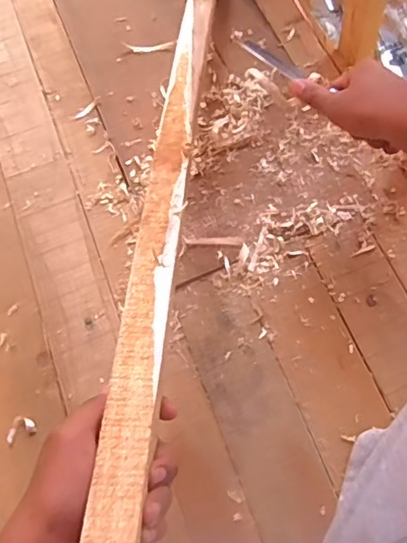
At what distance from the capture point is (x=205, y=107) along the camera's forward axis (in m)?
0.75

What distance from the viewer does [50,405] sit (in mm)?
621

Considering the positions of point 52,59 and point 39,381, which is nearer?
point 39,381

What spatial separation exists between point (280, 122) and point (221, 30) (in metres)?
0.20

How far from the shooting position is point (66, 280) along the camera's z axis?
68.1cm

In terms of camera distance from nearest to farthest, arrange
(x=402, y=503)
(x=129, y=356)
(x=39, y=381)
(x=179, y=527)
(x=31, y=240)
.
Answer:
(x=129, y=356) → (x=402, y=503) → (x=179, y=527) → (x=39, y=381) → (x=31, y=240)

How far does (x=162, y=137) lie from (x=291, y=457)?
1.167 feet

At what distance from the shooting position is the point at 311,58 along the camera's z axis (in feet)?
2.53

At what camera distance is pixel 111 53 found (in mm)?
812

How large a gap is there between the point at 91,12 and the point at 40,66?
13.0 centimetres

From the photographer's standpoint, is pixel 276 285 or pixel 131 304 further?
pixel 276 285

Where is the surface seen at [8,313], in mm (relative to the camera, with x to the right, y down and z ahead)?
(-231, 50, 671)

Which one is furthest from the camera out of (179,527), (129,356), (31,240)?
(31,240)

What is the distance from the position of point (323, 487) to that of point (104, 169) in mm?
478

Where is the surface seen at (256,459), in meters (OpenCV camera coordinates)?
(0.058, 0.199, 0.577)

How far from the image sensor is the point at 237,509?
1.841 ft

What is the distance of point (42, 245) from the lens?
70.4 centimetres

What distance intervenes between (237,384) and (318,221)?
22.6 centimetres

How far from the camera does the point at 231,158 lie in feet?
2.35

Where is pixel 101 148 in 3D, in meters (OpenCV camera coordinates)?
(-0.139, -0.170, 0.751)

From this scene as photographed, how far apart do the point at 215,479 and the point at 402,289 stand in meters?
0.30

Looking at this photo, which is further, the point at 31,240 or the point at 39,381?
the point at 31,240

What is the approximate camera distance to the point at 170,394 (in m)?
0.62
